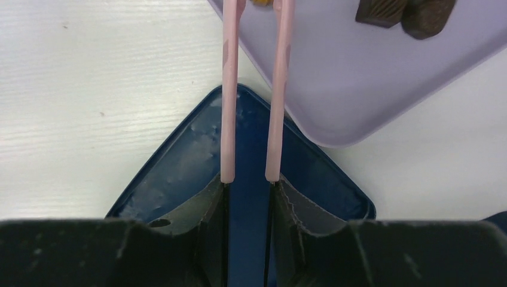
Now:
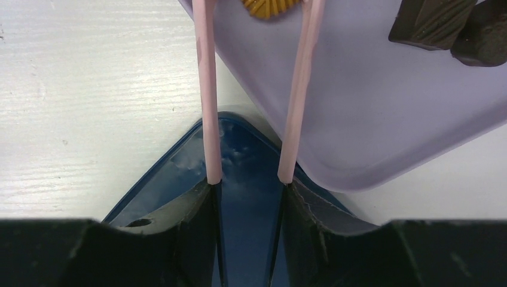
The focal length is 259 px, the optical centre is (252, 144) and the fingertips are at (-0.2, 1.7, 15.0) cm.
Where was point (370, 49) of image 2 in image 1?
[343, 28]
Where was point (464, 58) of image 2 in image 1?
[412, 31]
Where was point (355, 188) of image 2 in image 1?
[341, 144]
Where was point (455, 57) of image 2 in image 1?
[406, 32]
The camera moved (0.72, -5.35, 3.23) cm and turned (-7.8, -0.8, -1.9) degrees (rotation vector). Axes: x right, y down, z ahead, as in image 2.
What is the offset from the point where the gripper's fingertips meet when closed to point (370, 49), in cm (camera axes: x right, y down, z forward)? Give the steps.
Match in image 1: (343, 28)
Lens distortion: small
Corrected for the turn = (343, 28) rotated by (7.8, 0.8, 1.9) degrees = (359, -15)
Disparity in y = -15 - 49 = -64 px
Pixels from centre = -15 - 144 = -159 px
Depth = (focal length × move down - pixels from centre × move ahead) / disparity = (259 × (-5.35) - (-159) × 3.23) / (-64) = (-1385.65 - (-513.57)) / (-64) = -872.08 / (-64) = 13.6 cm
Right of the camera = (x - centre x) × depth / focal length = (370 - 252) × 13.6 / 259 = 6.2 cm
Down from the camera = (y - centre y) × depth / focal length = (49 - 144) × 13.6 / 259 = -5.0 cm
From the fingertips = (right, down, depth) - fingertips = (6.2, -5.0, 13.6) - (-0.2, 1.7, 15.0) = (6.4, -6.7, -1.4) cm
Between the fingers? no
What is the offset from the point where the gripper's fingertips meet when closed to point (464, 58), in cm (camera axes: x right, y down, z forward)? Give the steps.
Match in image 1: (412, 31)
Lens distortion: small
Corrected for the turn = (412, 31) rotated by (7.8, 0.8, 1.9) degrees = (433, -9)
Disparity in y = -9 - 58 = -67 px
Pixels from centre = -9 - 144 = -153 px
Depth = (focal length × move down - pixels from centre × move ahead) / disparity = (259 × (-5.35) - (-153) × 3.23) / (-67) = (-1385.65 - (-494.19)) / (-67) = -891.46 / (-67) = 13.3 cm
Right of the camera = (x - centre x) × depth / focal length = (464 - 252) × 13.3 / 259 = 10.9 cm
Down from the camera = (y - centre y) × depth / focal length = (58 - 144) × 13.3 / 259 = -4.4 cm
From the fingertips = (right, down, depth) - fingertips = (10.9, -4.4, 13.3) - (-0.2, 1.7, 15.0) = (11.1, -6.1, -1.7) cm
Between the fingers? no
